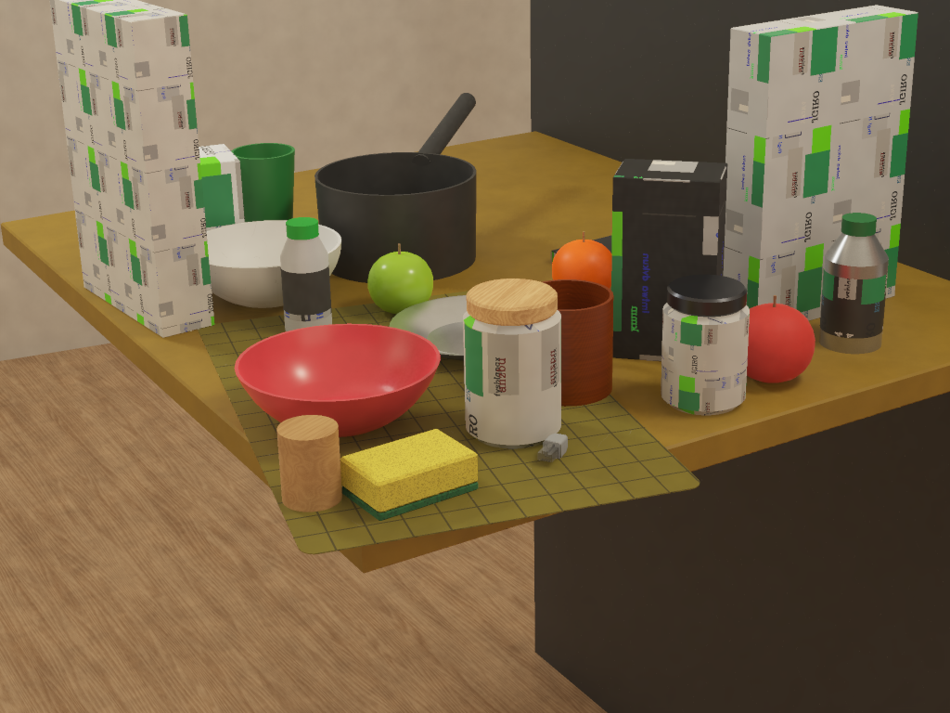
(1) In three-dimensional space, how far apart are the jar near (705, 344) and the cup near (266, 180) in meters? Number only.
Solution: 0.6
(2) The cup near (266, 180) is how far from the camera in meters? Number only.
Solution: 1.7
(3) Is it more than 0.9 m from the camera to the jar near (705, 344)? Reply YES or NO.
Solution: YES
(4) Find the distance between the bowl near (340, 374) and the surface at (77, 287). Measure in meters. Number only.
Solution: 0.4
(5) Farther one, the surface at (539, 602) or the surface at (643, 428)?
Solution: surface at (539, 602)
